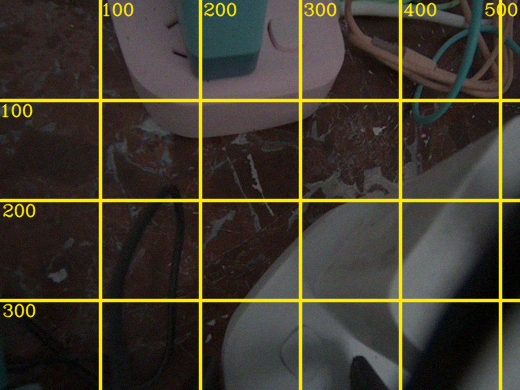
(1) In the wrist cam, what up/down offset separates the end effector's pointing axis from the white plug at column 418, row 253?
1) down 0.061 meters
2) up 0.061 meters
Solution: 2
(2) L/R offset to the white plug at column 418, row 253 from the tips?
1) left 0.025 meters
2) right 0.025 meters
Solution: 2
